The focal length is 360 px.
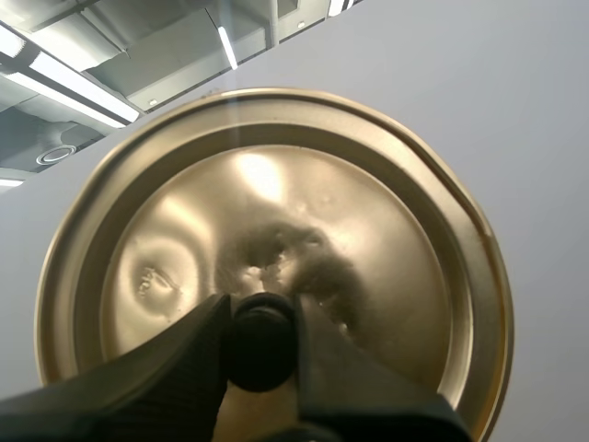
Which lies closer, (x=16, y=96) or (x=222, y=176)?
(x=222, y=176)

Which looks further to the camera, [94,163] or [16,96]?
[16,96]

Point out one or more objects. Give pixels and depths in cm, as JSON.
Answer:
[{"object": "lid", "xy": [386, 258], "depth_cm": 13.5}]

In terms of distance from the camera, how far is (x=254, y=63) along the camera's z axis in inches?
13.38

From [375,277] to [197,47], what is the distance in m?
2.993

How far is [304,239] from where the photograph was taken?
13.4 cm

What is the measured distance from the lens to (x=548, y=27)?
0.335m

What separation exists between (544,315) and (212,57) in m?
3.161

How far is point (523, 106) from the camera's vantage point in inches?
13.11

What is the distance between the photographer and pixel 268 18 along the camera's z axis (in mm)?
2814

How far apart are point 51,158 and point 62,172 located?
3676 mm

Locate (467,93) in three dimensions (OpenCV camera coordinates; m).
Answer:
(0.156, -0.118, 0.334)

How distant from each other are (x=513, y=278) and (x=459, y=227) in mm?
259

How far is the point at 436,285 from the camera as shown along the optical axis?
134 mm

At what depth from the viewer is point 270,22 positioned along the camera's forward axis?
9.418 feet

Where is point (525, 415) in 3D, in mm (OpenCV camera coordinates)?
(215, 188, 338)

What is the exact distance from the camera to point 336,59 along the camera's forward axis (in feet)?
1.105

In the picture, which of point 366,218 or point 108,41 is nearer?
point 366,218
